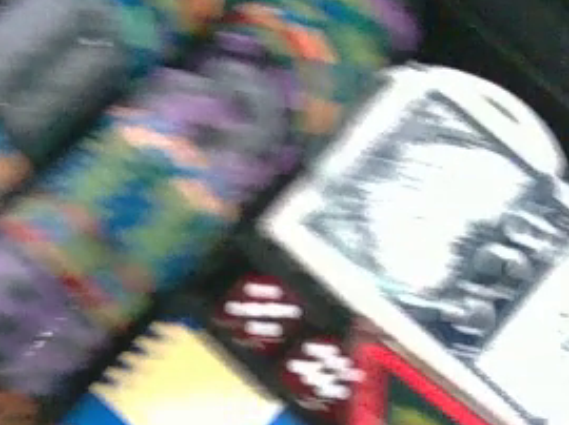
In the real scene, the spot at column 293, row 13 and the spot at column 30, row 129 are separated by 0.07 m, point to point.
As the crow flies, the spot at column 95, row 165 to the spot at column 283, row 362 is 0.07 m.
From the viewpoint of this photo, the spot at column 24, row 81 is 0.20 m away.
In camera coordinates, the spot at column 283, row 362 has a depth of 0.21 m.
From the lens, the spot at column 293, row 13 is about 0.22 m away.
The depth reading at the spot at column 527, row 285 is 0.22 m.
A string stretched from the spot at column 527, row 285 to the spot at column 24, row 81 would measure 0.14 m.
